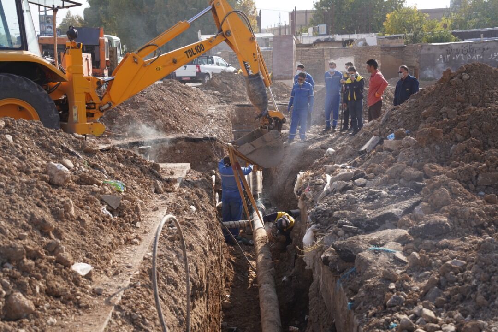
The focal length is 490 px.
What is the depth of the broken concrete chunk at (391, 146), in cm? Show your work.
Endpoints: (382, 145), (401, 145)
Actual size ≈ 29.2 cm
Size in the image = 401 − 382 = 19 px
Depth = focal length × actual size / size in the image = 490 × 29.2 / 19 = 753.1 cm
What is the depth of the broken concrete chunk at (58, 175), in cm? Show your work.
Endpoints: (46, 173), (71, 173)
Actual size ≈ 24.1 cm
Size in the image = 71 − 46 = 25 px
Depth = focal length × actual size / size in the image = 490 × 24.1 / 25 = 472.4 cm
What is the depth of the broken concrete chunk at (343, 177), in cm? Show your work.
Endpoints: (331, 177), (354, 174)
Actual size ≈ 33.5 cm
Size in the image = √((354 − 331)² + (177 − 174)²) = 23 px
Depth = focal length × actual size / size in the image = 490 × 33.5 / 23 = 713.7 cm
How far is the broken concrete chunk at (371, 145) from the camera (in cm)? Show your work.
Endpoints: (378, 136), (361, 152)
Actual size ≈ 40.0 cm
Size in the image = √((378 − 361)² + (152 − 136)²) = 23 px
Depth = focal length × actual size / size in the image = 490 × 40.0 / 23 = 852.2 cm
